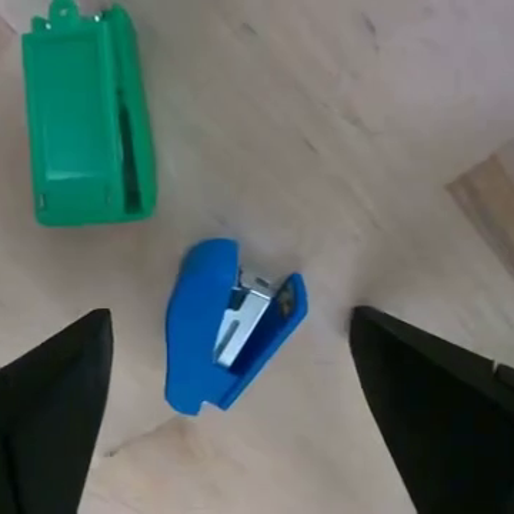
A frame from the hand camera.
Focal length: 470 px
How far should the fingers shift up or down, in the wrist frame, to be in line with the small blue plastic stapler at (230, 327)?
Up: 6 millimeters.

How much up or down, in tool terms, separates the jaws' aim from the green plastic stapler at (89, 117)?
Up: 50 millimeters.

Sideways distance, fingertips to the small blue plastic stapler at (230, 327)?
Left: 4 millimeters.

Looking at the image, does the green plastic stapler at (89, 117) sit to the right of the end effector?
No.

